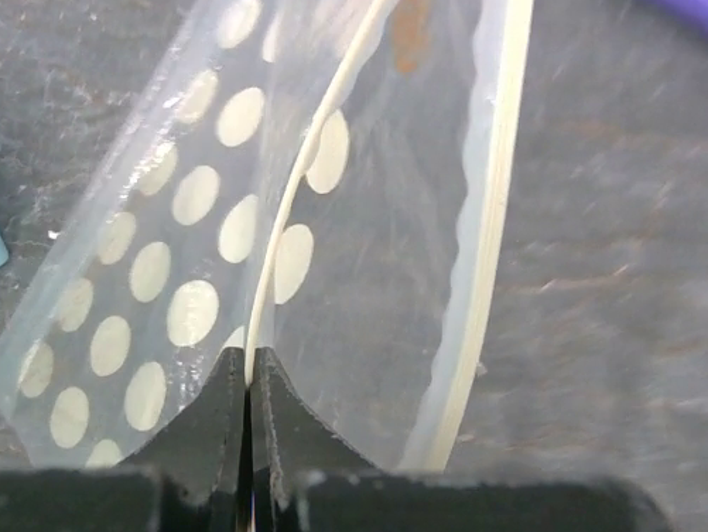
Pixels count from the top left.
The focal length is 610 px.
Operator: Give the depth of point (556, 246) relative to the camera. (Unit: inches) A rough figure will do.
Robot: Roughly 13 in from the viewpoint.
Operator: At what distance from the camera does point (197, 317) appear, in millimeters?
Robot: Its depth is about 318 mm.
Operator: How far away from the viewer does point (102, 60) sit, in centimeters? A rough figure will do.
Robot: Close to 40 cm.
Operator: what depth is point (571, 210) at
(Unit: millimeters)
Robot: 338 mm from the camera.
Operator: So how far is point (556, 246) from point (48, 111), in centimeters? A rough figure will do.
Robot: Looks like 33 cm.
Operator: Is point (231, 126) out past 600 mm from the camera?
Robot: no
